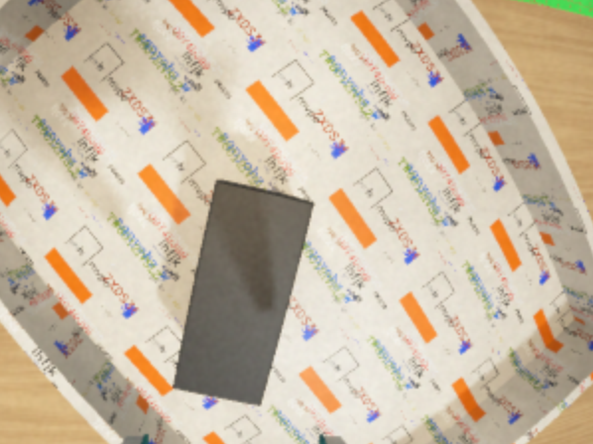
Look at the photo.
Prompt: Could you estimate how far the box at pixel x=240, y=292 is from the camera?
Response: That's 142 mm.

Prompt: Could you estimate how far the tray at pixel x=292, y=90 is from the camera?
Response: That's 188 mm.

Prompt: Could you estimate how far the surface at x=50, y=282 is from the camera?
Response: That's 181 mm.

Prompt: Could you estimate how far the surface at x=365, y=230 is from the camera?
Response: That's 199 mm.

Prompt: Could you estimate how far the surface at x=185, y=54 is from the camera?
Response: That's 180 mm.

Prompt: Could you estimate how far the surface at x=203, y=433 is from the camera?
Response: That's 199 mm.

